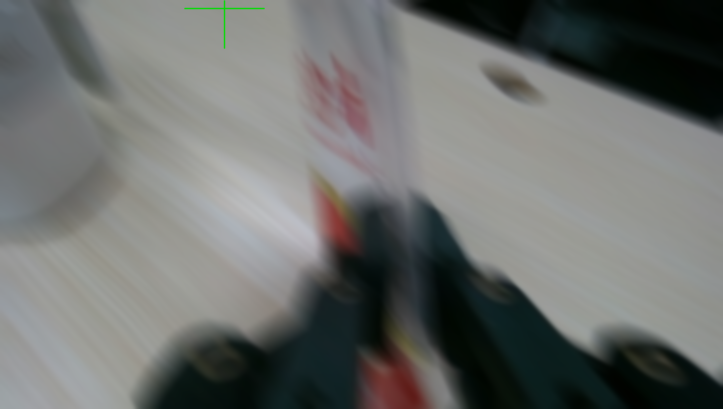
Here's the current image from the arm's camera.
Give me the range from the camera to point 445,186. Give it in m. Approx. 0.258 metres.
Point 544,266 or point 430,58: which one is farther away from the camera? Point 430,58.
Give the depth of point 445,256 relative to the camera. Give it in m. Approx. 0.079 metres.
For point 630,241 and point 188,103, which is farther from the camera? Point 188,103.
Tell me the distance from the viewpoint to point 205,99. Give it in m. Approx. 0.292 metres.
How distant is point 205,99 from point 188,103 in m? Approx. 0.013 metres.
